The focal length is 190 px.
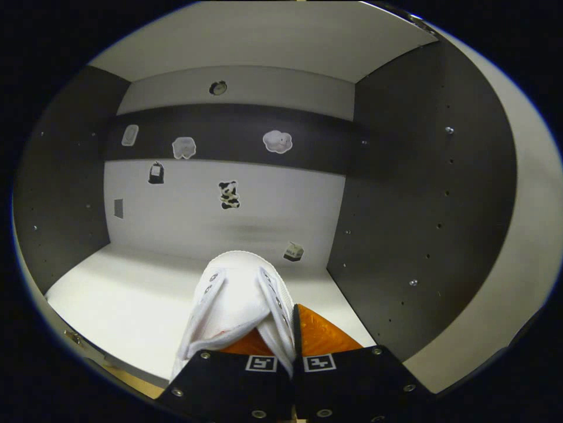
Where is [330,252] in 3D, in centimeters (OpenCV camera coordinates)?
(9.9, 9.4, 36.2)

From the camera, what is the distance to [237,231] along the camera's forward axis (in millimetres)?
333

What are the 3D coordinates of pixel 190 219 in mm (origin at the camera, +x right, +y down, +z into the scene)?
(-167, 16, 316)

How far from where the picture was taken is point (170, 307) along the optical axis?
0.199m

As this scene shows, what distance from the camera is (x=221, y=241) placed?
1.098 ft

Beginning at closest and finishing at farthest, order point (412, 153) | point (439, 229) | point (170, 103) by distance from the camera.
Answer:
point (439, 229) < point (412, 153) < point (170, 103)

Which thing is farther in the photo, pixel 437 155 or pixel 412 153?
pixel 412 153

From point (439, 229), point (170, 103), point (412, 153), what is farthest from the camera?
point (170, 103)

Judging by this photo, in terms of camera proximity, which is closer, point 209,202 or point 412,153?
point 412,153

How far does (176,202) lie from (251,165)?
0.158 m

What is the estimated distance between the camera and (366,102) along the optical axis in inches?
9.49

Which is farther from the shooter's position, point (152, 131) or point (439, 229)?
point (152, 131)

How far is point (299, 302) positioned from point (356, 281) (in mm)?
95

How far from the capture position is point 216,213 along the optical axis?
1.048 feet

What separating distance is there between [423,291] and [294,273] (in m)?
0.264

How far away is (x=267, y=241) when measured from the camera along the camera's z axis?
13.60 inches

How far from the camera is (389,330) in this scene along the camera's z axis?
0.460 feet

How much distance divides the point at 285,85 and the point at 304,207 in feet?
0.863

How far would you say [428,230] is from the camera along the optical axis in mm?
128

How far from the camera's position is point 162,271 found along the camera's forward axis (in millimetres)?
282

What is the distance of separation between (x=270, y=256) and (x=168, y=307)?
0.717 feet

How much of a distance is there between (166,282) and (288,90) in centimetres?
43.5

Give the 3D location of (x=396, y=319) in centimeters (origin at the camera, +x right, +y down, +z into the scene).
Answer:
(12.1, 12.9, 13.9)
